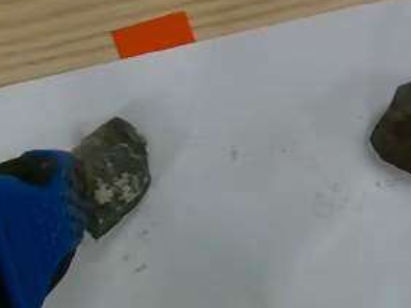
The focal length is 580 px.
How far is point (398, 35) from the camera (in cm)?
15.0
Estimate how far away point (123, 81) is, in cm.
15.0
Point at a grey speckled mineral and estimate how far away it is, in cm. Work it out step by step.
Pixel: (110, 173)
Edge pixels: (79, 144), (135, 206)
Size in the image = √((135 - 79)² + (206 - 144)²) = 84 px
Physical size ≈ 2.0 cm
Depth = focal length · physical size / size in the image = 580 · 2.0 / 84 = 13.8 cm
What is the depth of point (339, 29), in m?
0.149
